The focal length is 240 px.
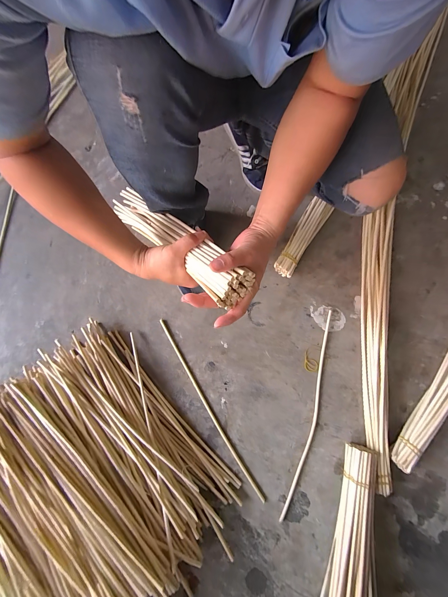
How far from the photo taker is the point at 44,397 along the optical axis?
0.50 metres

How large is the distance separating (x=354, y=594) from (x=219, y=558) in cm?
24.1

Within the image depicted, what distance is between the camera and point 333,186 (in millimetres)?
443

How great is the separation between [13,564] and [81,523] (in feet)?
0.35

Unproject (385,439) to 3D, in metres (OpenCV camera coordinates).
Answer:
(0.325, 0.283, 0.488)

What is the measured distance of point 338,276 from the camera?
0.62 m

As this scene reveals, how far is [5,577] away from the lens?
0.39m

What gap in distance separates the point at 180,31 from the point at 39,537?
72.3 centimetres

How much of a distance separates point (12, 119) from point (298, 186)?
33.2cm

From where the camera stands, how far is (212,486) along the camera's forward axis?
0.49 meters

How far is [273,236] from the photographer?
14.11 inches

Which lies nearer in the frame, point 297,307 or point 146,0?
point 146,0

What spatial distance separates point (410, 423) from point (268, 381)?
0.997 feet

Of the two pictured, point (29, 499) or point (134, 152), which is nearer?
point (134, 152)

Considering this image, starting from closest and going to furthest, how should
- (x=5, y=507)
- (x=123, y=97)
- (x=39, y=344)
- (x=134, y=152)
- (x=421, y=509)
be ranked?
(x=123, y=97)
(x=134, y=152)
(x=5, y=507)
(x=421, y=509)
(x=39, y=344)

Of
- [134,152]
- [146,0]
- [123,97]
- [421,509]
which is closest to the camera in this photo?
[146,0]

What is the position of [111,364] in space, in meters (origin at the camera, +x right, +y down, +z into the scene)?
(-0.257, 0.151, 0.552)

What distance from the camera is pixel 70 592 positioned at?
38.9 centimetres

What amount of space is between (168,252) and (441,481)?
2.308 ft

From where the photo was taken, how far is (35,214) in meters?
0.71

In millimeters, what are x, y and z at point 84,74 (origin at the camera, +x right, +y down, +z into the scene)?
(-127, -204, 220)

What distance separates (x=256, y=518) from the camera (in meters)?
0.49

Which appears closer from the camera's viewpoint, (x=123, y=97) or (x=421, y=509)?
(x=123, y=97)
